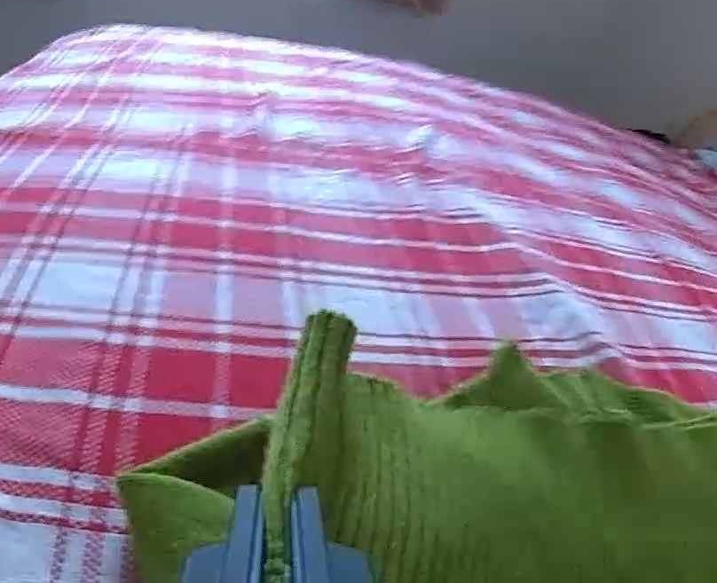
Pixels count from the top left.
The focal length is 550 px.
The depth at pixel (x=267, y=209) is 395 mm.
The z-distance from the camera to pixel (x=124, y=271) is 287 mm.
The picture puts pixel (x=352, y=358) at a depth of 283 mm.
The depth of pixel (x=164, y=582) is 141 mm.
